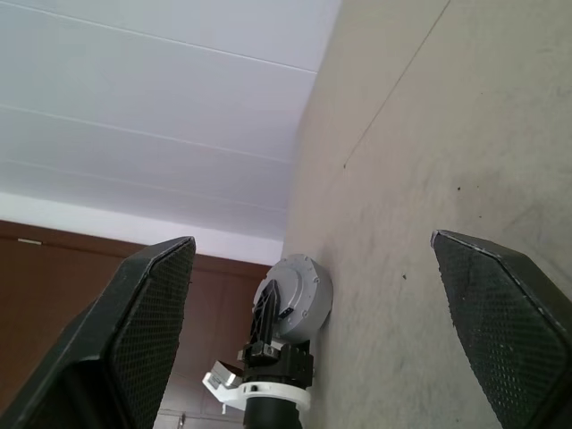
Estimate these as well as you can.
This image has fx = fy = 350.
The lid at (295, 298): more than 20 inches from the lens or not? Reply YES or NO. NO
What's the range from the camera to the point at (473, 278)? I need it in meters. 0.081 meters
